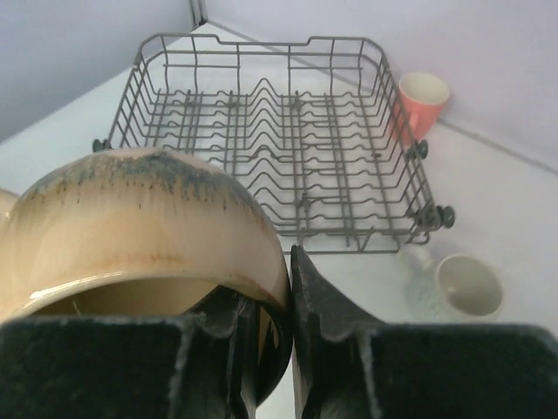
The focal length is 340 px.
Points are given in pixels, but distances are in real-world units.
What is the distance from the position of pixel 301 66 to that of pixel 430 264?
1.707 feet

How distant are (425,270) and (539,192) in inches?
12.83

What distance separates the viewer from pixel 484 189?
0.57 m

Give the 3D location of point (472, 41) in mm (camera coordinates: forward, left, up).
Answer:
(554, -314, 276)

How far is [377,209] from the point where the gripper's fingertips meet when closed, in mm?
413

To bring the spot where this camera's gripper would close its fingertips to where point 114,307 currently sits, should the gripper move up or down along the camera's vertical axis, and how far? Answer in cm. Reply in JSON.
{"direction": "down", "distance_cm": 2.3}

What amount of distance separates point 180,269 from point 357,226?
1.503 ft

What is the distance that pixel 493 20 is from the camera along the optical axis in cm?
51.9

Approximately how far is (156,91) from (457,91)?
1.905 feet

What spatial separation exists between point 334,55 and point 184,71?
0.32 meters

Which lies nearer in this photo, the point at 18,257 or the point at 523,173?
the point at 18,257

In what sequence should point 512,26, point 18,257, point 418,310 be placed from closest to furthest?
point 18,257, point 418,310, point 512,26

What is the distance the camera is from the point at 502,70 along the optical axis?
21.91 inches

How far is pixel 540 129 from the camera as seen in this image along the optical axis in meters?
0.58

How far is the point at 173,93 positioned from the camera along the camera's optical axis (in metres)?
0.68

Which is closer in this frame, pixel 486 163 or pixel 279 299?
pixel 279 299

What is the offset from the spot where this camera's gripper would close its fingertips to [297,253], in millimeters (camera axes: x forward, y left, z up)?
(-19, -8, 0)

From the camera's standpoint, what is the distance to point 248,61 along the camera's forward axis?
2.460 ft

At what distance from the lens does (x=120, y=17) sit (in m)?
0.73

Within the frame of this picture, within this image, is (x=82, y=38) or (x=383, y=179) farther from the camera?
(x=82, y=38)

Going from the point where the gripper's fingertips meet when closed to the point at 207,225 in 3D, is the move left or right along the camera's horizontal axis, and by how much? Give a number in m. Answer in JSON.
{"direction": "left", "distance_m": 0.018}

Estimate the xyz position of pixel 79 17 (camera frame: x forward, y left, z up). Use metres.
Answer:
(0.662, 0.397, 0.378)

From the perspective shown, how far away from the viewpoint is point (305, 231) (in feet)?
1.66

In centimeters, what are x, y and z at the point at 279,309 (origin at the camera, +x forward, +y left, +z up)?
(9.9, 0.1, -2.9)

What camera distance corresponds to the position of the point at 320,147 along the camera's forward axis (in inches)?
23.86

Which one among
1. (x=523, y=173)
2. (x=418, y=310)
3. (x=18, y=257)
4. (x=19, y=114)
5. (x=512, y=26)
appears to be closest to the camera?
(x=18, y=257)

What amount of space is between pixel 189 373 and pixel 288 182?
0.53 metres
